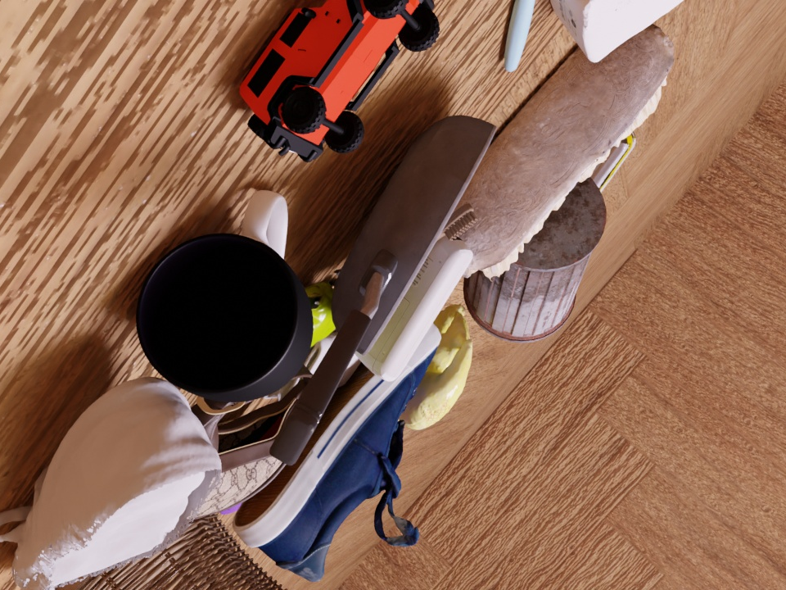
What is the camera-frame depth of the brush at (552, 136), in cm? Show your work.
Opposite edges: (673, 47), (464, 274)
True span across the view ~ 27.3 cm
Span in pixels = sqrt((673 - 464)**2 + (274 - 47)**2) = 309 px
Focal length ~ 750 px
Depth = focal length * true span / span in pixels = 750 * 27.3 / 309 = 66.3 cm
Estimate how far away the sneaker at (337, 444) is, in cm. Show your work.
Opposite edges: (436, 327), (251, 547)
True span across the view ~ 28.2 cm
Span in pixels = sqrt((436 - 251)**2 + (547 - 327)**2) = 287 px
Depth = focal length * true span / span in pixels = 750 * 28.2 / 287 = 73.7 cm
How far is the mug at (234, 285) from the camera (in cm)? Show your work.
Opposite edges: (257, 191), (256, 399)
True span across the view ~ 11.7 cm
Span in pixels = sqrt((257 - 256)**2 + (399 - 191)**2) = 208 px
Depth = focal length * true span / span in pixels = 750 * 11.7 / 208 = 42.2 cm
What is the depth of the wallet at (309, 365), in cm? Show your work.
Opposite edges: (335, 333), (272, 400)
True span across the view ~ 8.5 cm
Span in pixels = sqrt((335 - 272)**2 + (400 - 333)**2) = 92 px
Depth = focal length * true span / span in pixels = 750 * 8.5 / 92 = 69.3 cm
